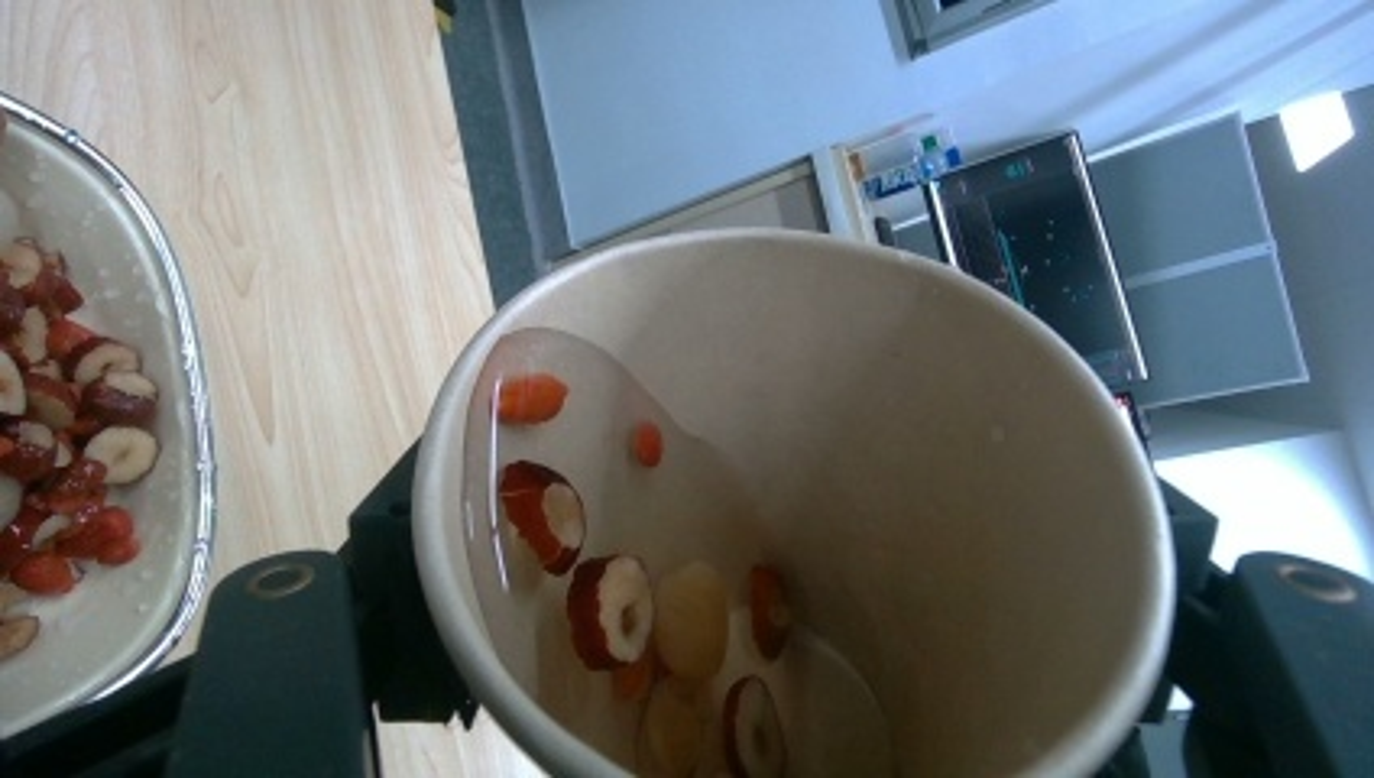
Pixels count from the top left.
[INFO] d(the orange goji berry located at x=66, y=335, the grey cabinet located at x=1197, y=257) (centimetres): 227
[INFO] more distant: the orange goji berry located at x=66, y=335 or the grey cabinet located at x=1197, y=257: grey cabinet
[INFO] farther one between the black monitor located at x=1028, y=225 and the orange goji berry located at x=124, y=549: black monitor
